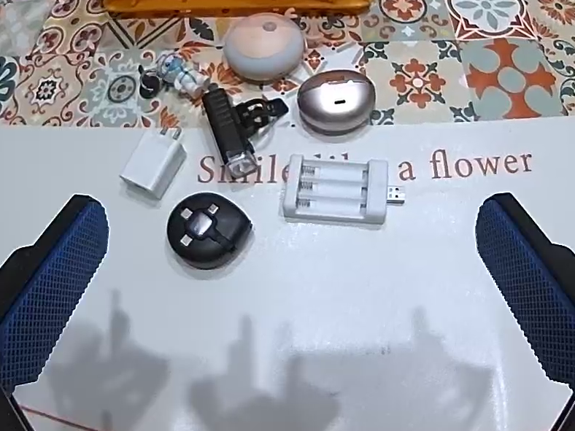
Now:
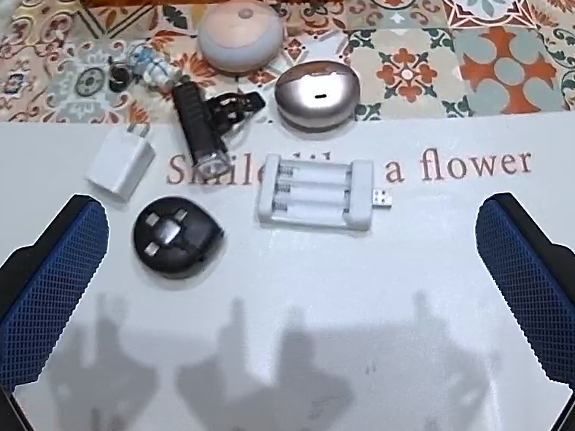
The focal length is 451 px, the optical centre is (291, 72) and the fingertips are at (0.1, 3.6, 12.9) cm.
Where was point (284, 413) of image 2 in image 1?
[299, 397]
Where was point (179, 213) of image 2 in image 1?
[211, 207]
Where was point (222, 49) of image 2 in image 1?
[247, 60]
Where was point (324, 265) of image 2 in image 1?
[342, 257]
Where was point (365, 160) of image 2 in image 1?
[380, 160]
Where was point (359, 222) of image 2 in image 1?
[375, 216]
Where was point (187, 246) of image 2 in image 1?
[218, 237]
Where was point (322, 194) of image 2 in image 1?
[341, 191]
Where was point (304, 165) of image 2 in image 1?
[325, 165]
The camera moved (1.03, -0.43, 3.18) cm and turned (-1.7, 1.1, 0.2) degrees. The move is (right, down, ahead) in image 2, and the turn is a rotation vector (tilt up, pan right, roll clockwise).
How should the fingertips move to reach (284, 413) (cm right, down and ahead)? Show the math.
In image 1: (299, 397)
Lens distortion: too large to triangulate
Depth by eye ≈ 21.8 cm
Right of the camera ≈ -0.4 cm
Down from the camera ≈ 21.0 cm
Offset = (right, down, depth) − fingertips = (-0.4, 21.0, 21.8) − (0.1, 3.6, 12.9) = (-0.5, 17.4, 8.9) cm
Between the fingers? no
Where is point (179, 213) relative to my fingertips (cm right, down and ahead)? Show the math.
In image 1: (211, 207)
Lens distortion: too large to triangulate
Depth by eye ≈ 27.7 cm
Right of the camera ≈ -7.3 cm
Down from the camera ≈ 9.2 cm
Offset = (right, down, depth) − fingertips = (-7.3, 9.2, 27.7) − (0.1, 3.6, 12.9) = (-7.4, 5.6, 14.8) cm
Between the fingers? no
